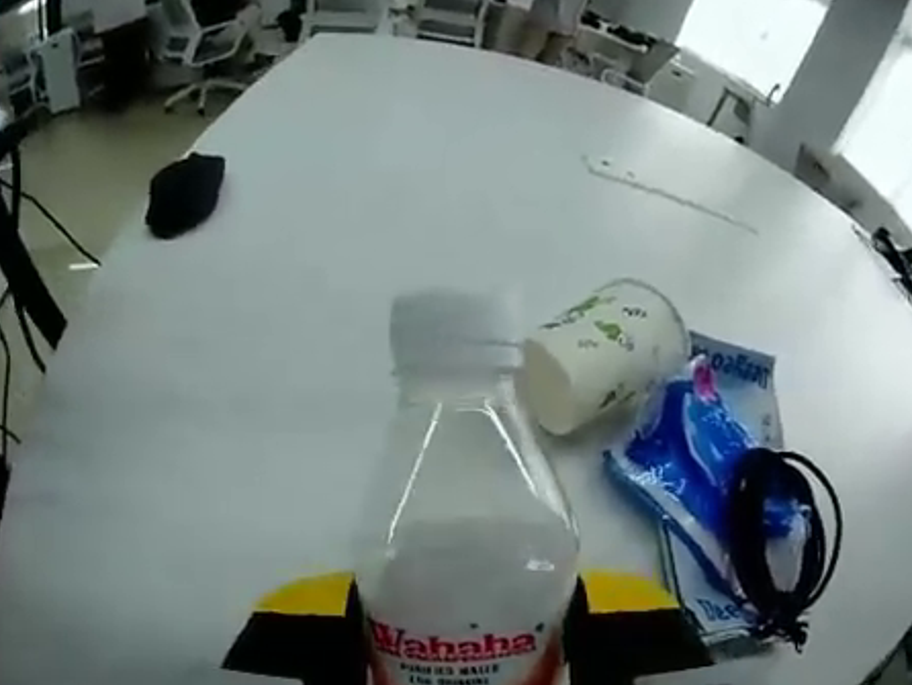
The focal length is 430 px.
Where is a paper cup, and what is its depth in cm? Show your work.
Position in the image: (616, 342)
Edge pixels: (568, 309), (629, 401)
Size in pixels = √((629 − 568)² + (401 − 309)²) = 110 px
Real size ≈ 5.5 cm
Distance = focal length × real size / size in pixels = 430 × 5.5 / 110 = 21.5 cm
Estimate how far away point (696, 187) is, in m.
0.529
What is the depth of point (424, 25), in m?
2.111
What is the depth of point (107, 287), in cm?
21.6
